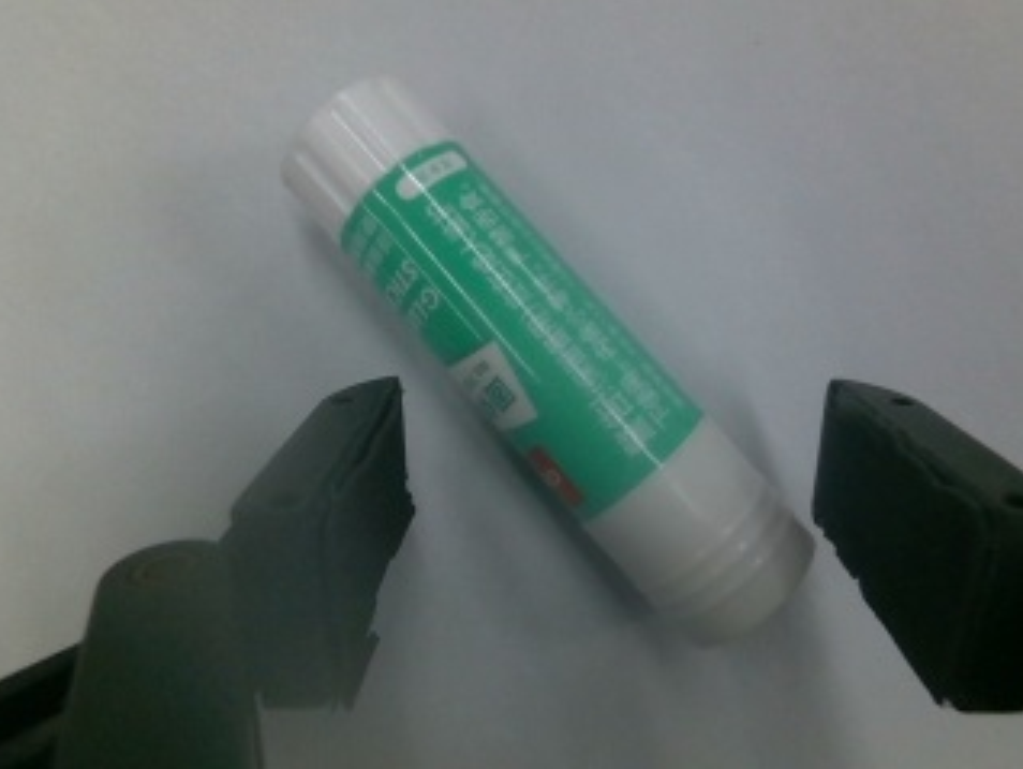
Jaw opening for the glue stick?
2.4 centimetres
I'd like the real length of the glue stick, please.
9.5 centimetres
